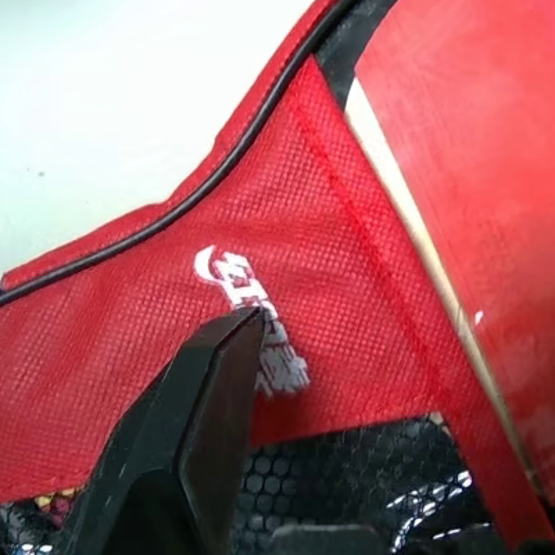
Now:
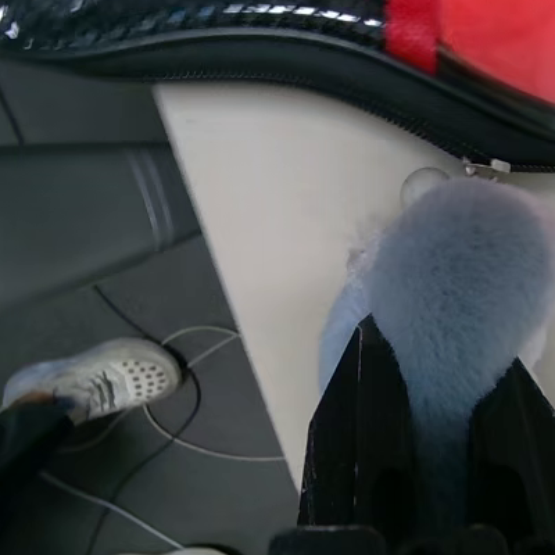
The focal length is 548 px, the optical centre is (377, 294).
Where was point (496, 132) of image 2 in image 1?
out of view
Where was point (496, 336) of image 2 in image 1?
out of view
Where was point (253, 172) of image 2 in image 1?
out of view
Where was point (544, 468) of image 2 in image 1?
on the gripper
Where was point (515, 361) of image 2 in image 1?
on the gripper
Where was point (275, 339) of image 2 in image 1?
out of view
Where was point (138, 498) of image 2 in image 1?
out of view
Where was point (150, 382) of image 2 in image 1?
out of view
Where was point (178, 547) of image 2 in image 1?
out of view
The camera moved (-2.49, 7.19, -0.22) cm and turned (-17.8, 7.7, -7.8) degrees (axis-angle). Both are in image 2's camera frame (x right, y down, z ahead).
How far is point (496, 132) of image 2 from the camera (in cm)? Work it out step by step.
In image 1: out of view, so can't triangulate
Depth by eye ≈ 15.2 cm
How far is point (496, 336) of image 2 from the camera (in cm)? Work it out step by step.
In image 1: out of view, so can't triangulate
Depth by eye ≈ 10.0 cm
